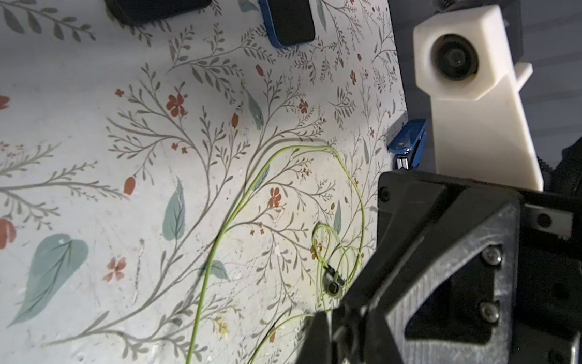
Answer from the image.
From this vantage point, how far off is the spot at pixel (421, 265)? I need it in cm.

I'd say 11.1 centimetres.

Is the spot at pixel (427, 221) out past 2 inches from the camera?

yes

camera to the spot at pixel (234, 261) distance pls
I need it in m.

Looks like 0.254 metres.

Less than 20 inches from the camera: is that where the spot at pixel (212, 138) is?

yes

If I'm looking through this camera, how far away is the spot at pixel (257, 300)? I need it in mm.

Its depth is about 271 millimetres.

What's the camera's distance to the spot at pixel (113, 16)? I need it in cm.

I'd say 19.0 centimetres.

